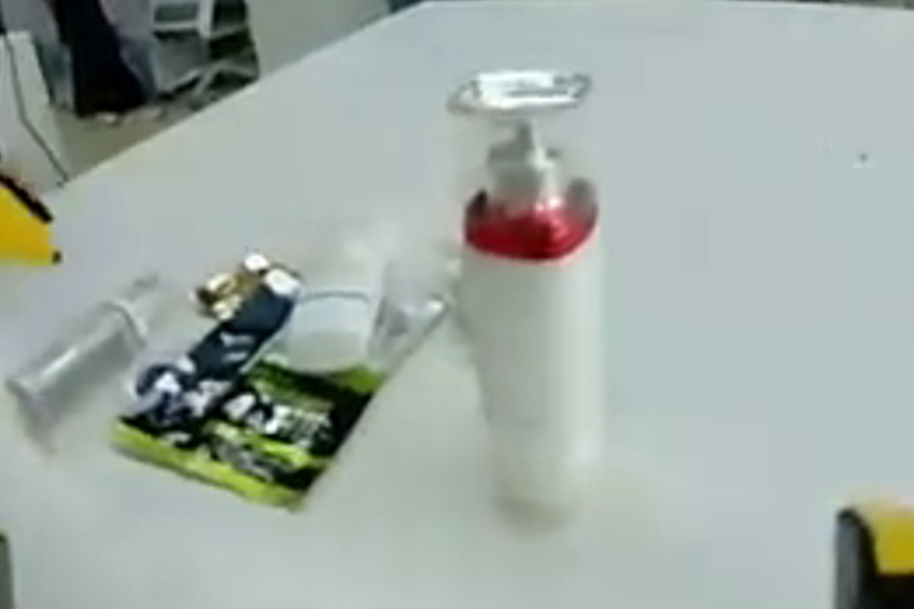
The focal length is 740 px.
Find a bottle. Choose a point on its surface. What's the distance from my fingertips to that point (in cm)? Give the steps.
Where the fingertips would meet: pixel (481, 505), depth ≈ 12.8 cm
Bottle: pixel (534, 316), depth ≈ 22.6 cm
Forward = object depth - fingertip depth = 22.6 - 12.8 = 9.8 cm
Right of the fingertips ≈ 2.4 cm
Down from the fingertips ≈ -2.1 cm
Total distance = √(forward² + right² + down²) = √(9.8² + 2.4² + (-2.1)²) = 10.3 cm
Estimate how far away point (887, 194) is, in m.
0.440
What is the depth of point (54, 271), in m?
0.522
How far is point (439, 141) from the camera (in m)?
0.639
